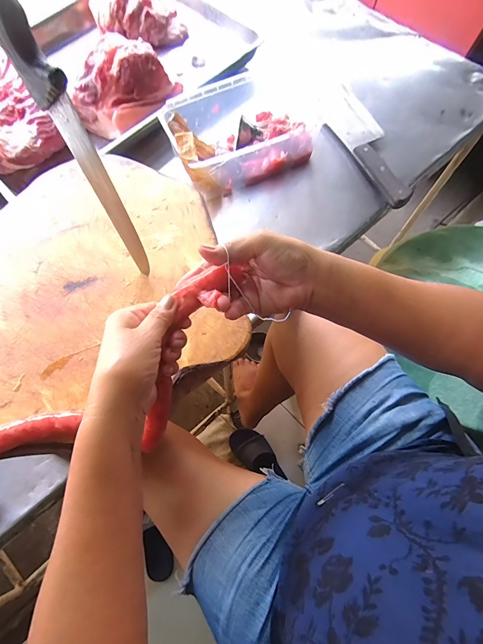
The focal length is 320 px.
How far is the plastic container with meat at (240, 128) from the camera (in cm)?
54.8
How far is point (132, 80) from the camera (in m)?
0.529
